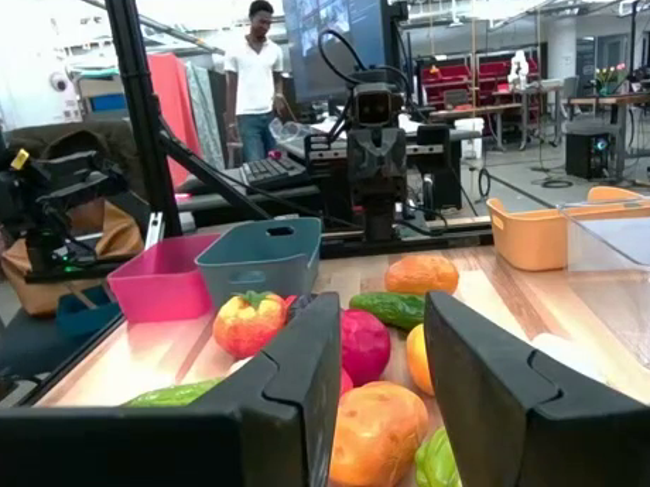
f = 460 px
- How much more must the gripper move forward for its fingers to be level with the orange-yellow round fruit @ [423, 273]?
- Around 39.6 cm to go.
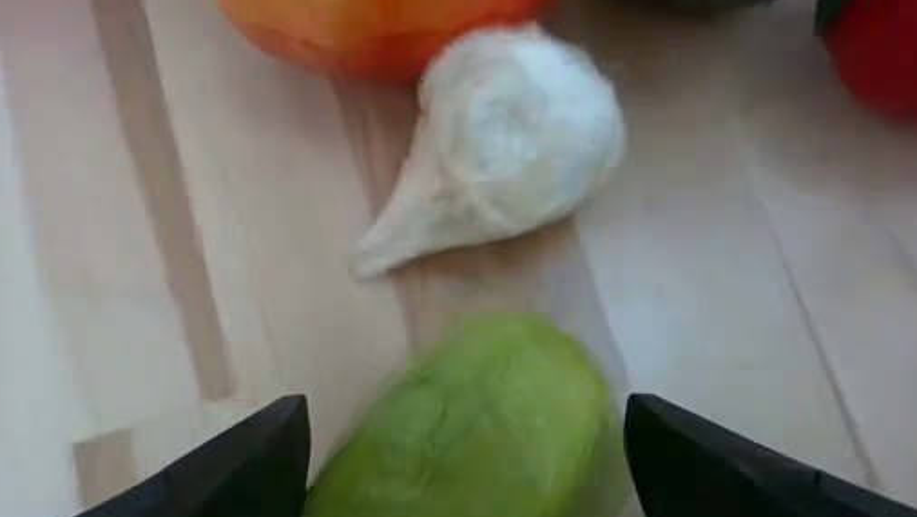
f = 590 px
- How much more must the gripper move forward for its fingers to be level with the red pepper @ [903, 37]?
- Around 2.3 cm to go.
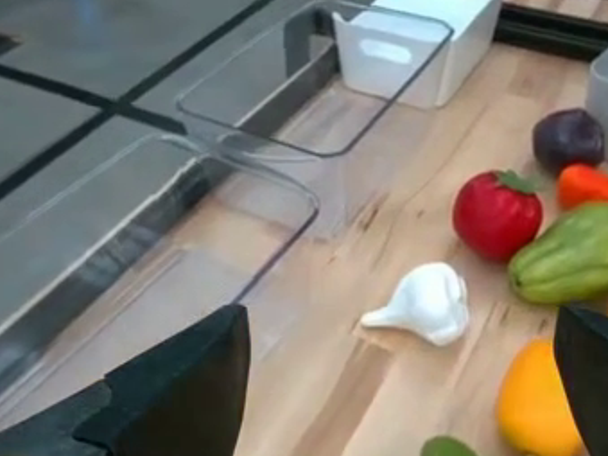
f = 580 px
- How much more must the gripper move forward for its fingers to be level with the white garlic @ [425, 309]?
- Around 24.2 cm to go.
